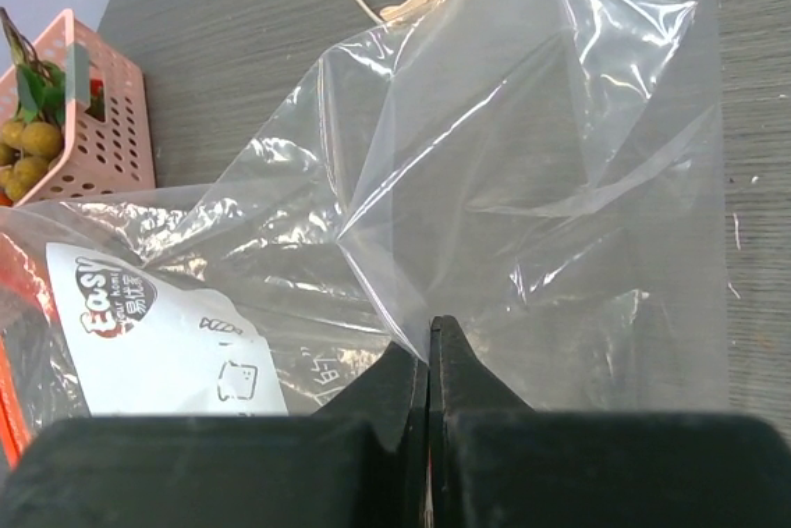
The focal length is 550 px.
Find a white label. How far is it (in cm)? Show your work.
Location: (159, 348)
Opposite edges: (63, 329), (255, 329)
Apparent size = 255 - 63 = 192 px
True size: about 5.1 cm
Depth = focal length * true size / apparent size = 550 * 5.1 / 192 = 14.6 cm
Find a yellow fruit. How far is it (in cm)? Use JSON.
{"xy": [42, 140], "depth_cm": 42.7}
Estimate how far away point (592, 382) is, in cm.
21.8
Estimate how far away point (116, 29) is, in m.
0.648
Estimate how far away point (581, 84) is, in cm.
23.7
